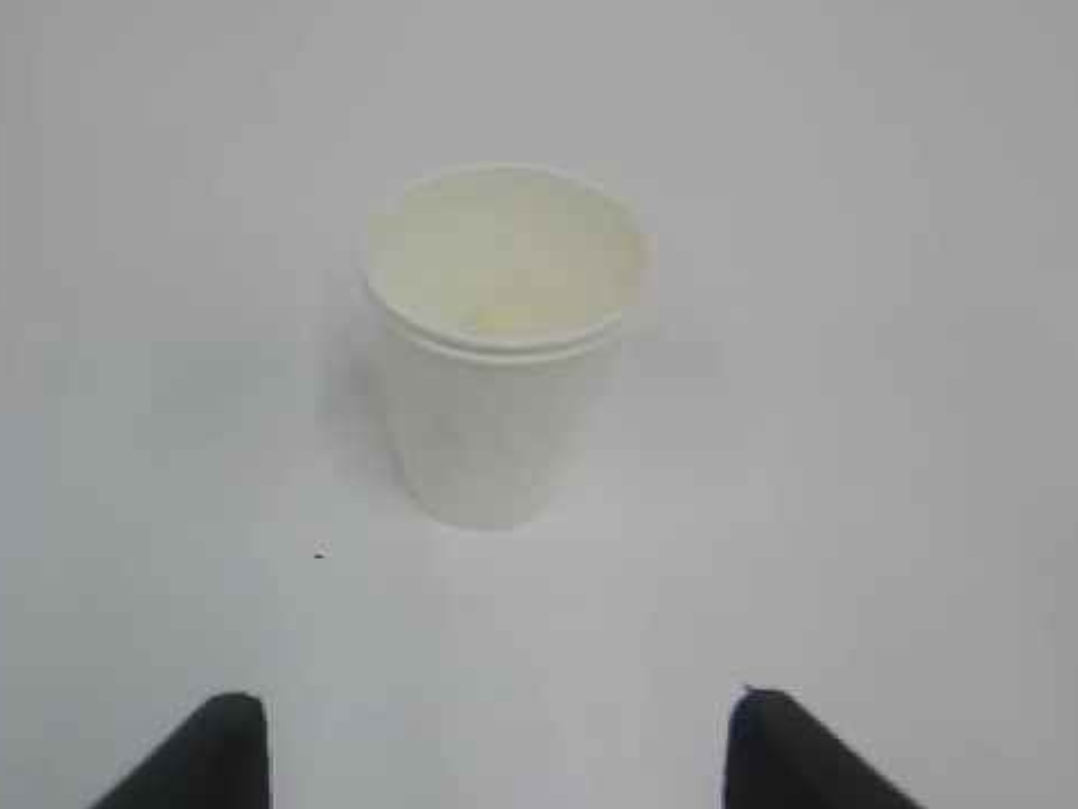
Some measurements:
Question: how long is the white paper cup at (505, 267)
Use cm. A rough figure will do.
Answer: 10 centimetres

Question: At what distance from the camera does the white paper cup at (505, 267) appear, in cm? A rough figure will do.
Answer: 32 centimetres

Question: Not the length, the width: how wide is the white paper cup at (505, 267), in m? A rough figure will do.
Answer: 0.06 metres

